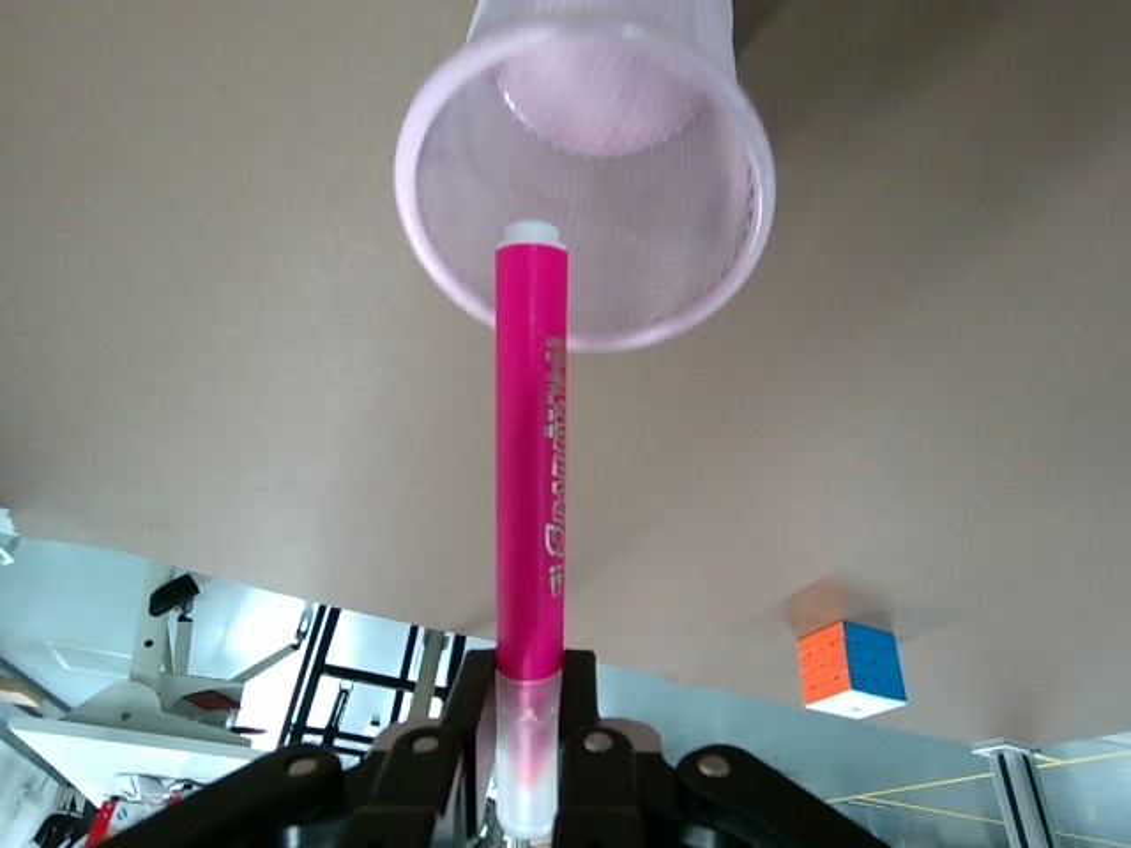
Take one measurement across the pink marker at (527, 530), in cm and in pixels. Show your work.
Physical size ≈ 1.4 cm
Endpoints: (497, 530), (564, 530)
Size in pixels = 564 - 497 = 67 px
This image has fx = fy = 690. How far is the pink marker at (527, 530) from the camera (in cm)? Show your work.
Distance from the camera = focal length * physical size / size in pixels = 690 * 1.4 / 67 = 14.4 cm
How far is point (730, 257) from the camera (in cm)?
17.1
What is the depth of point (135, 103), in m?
0.243
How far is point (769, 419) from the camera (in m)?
0.363
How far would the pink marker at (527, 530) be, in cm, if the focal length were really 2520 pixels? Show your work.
Distance from the camera = focal length * physical size / size in pixels = 2520 * 1.4 / 67 = 52.7 cm
